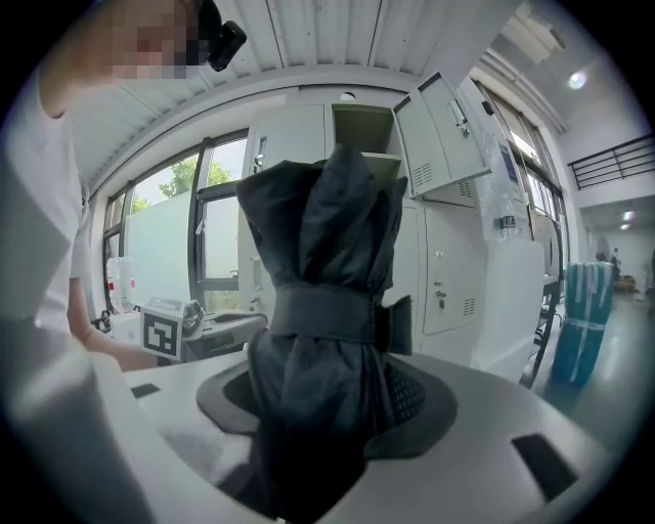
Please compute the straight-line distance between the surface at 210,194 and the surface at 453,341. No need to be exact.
approx. 187 cm
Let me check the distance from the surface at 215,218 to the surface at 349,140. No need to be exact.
approx. 123 cm
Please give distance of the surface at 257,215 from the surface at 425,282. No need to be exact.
approx. 52 cm
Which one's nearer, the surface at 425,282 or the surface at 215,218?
the surface at 425,282
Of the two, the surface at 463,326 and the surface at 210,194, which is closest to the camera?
the surface at 463,326
